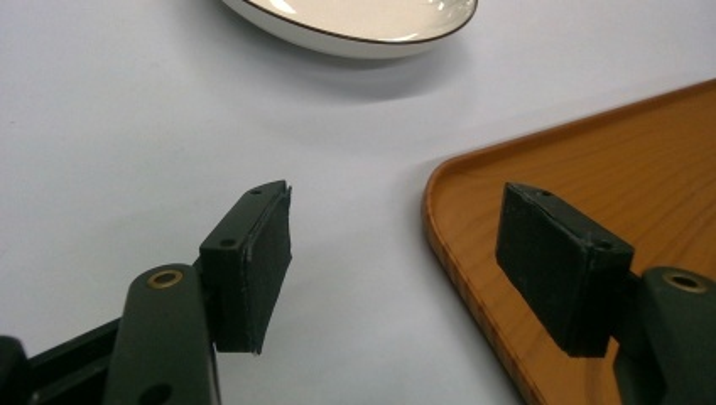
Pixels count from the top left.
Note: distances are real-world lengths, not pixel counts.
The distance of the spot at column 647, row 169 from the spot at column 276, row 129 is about 230 millimetres.
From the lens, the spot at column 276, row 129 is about 176 millimetres away.
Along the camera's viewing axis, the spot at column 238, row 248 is 69 millimetres out.
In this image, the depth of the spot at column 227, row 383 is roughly 119 millimetres.
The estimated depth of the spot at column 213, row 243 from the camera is 70 millimetres.
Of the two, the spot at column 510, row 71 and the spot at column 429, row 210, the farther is the spot at column 510, row 71.
